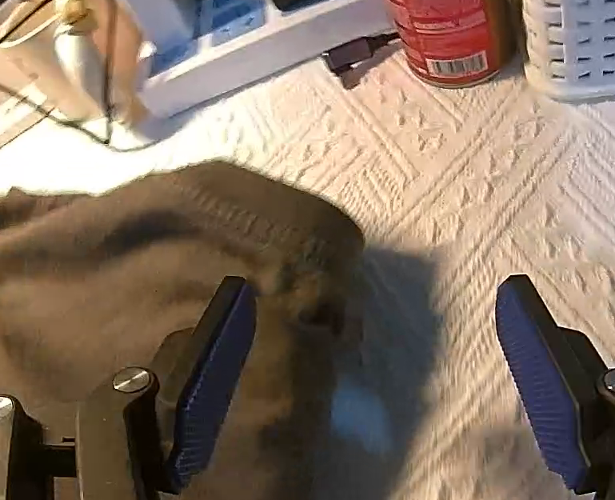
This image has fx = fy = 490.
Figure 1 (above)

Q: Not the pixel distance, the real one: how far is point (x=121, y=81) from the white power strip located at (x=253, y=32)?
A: The distance of point (x=121, y=81) from the white power strip located at (x=253, y=32) is about 80 mm.
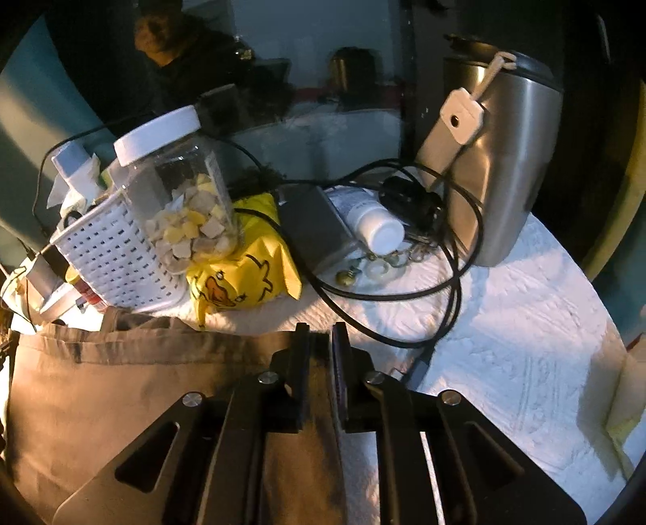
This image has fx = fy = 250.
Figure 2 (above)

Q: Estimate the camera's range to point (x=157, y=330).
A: As far as I can tell, point (x=157, y=330) is 142 mm from the camera.
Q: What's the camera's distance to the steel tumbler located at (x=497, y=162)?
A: The photo places the steel tumbler located at (x=497, y=162) at a depth of 113 mm.
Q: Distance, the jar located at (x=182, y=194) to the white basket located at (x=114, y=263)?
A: Taking depth into account, the jar located at (x=182, y=194) and the white basket located at (x=114, y=263) are 88 mm apart.
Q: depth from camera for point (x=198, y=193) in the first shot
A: Point (x=198, y=193) in the first shot is at a depth of 175 mm.
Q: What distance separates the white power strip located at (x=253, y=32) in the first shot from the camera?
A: The white power strip located at (x=253, y=32) in the first shot sits 237 mm from the camera.
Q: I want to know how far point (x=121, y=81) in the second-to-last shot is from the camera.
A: In camera coordinates, point (x=121, y=81) in the second-to-last shot has a depth of 251 mm.
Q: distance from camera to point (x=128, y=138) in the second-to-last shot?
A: As far as I can tell, point (x=128, y=138) in the second-to-last shot is 278 mm from the camera.
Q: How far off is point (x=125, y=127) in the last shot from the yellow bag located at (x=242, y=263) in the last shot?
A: From the yellow bag located at (x=242, y=263) in the last shot to point (x=125, y=127) in the last shot it is 193 mm.
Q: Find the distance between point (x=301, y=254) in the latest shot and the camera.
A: From the lens, point (x=301, y=254) in the latest shot is about 189 mm away.
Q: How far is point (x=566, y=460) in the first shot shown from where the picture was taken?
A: The camera is separated from point (x=566, y=460) in the first shot shown by 69 mm.
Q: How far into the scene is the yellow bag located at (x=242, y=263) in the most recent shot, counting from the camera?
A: The range from the camera to the yellow bag located at (x=242, y=263) in the most recent shot is 160 mm.
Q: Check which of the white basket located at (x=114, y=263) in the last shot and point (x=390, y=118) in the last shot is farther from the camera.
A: Between the white basket located at (x=114, y=263) in the last shot and point (x=390, y=118) in the last shot, the object deeper in the scene is point (x=390, y=118) in the last shot.
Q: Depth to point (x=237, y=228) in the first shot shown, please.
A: The range from the camera to point (x=237, y=228) in the first shot shown is 165 mm.
